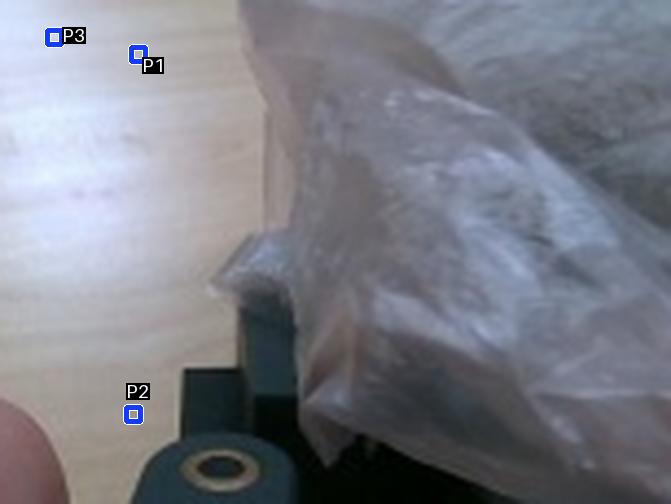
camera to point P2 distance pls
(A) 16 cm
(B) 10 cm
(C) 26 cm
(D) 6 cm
(C) 26 cm
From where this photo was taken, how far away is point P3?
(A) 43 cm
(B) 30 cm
(A) 43 cm
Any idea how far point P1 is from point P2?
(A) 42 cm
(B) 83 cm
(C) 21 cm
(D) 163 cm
(C) 21 cm
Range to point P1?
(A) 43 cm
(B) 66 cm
(A) 43 cm
